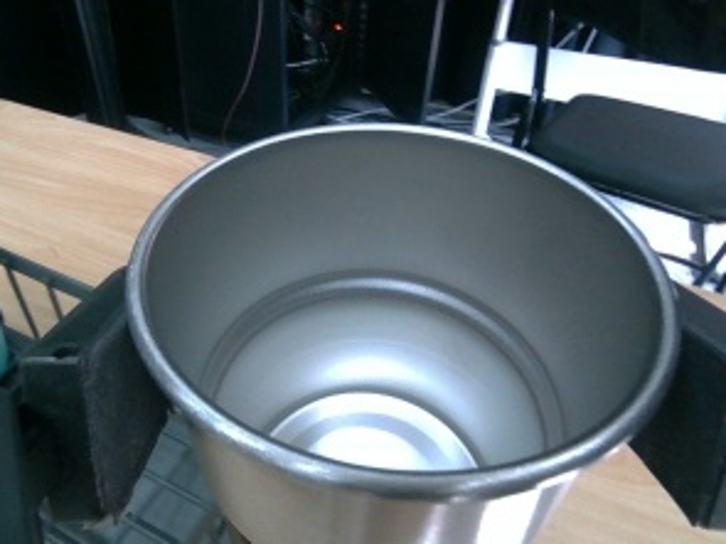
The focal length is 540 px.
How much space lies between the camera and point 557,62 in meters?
1.59

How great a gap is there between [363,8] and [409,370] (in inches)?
81.70

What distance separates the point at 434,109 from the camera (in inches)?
81.69

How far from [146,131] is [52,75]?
0.33 metres

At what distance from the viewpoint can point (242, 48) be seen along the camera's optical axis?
1.45 meters

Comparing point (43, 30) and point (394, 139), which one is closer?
point (394, 139)

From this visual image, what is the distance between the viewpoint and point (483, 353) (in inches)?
4.86

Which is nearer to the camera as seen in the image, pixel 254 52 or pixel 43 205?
pixel 43 205

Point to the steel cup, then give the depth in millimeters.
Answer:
(397, 338), 132 millimeters

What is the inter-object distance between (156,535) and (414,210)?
0.20m

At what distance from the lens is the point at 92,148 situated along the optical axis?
0.53m

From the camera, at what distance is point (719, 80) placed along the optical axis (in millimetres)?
1446

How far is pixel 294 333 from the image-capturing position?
0.413 feet

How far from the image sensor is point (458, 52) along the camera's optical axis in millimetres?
2004

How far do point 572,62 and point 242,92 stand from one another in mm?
957

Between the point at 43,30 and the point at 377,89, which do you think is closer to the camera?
the point at 43,30

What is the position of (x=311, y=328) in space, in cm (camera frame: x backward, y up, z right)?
(-12.8, -1.3, -1.3)

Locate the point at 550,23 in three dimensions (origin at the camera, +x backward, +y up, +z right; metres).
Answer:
(-0.884, 0.406, 0.303)
